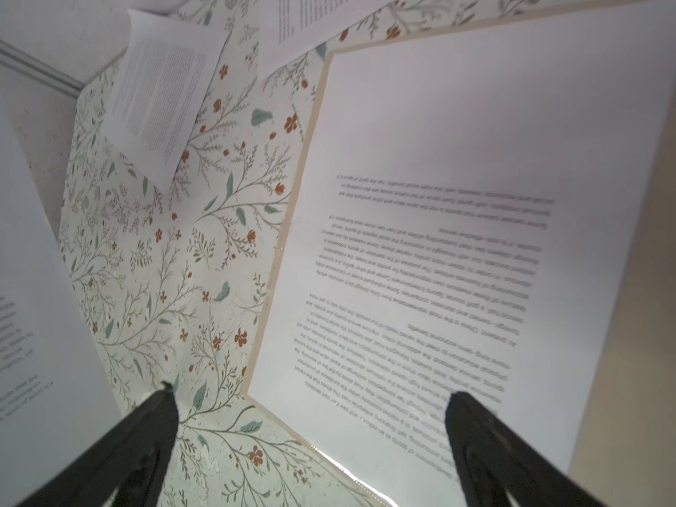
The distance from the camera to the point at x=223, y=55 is 33.3cm.
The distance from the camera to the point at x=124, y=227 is 40.9cm.
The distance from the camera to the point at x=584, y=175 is 16.4cm.
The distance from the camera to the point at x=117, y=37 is 50.1cm.
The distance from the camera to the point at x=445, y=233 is 19.3cm.
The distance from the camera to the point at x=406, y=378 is 19.5cm.
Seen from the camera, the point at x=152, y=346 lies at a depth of 33.9cm.
